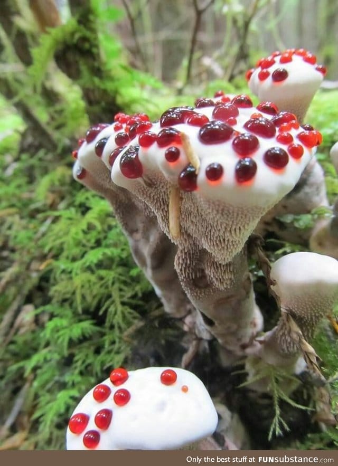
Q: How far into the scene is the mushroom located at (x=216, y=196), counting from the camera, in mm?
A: It's 119 mm away.
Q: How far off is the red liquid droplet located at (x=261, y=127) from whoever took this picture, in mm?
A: The depth is 122 mm.
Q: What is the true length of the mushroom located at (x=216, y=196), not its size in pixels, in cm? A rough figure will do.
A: Looks like 6 cm.
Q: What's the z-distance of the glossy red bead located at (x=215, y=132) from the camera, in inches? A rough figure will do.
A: Somewhere near 5 in.
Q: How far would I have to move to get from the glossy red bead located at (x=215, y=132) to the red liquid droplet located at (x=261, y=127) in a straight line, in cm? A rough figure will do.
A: About 1 cm apart.
